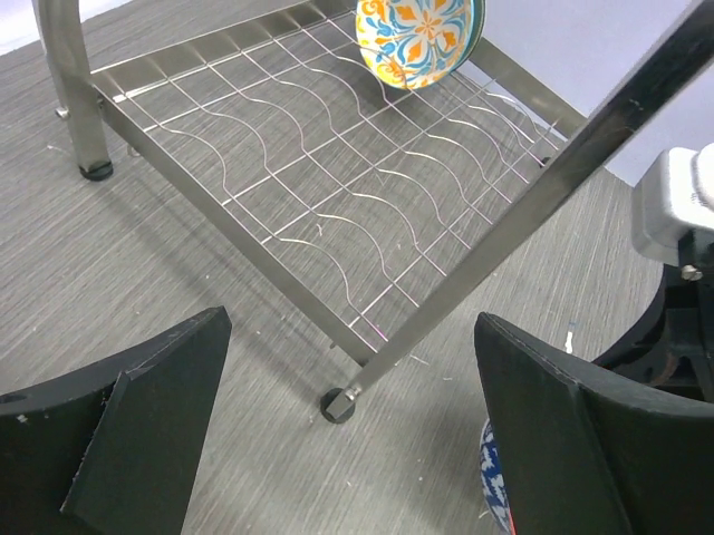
### Which way to the yellow patterned bowl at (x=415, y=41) from the tool tip, left or right?
right

### How far ahead of the fingertips is the yellow patterned bowl, measured along the gripper's pointing direction?
370mm

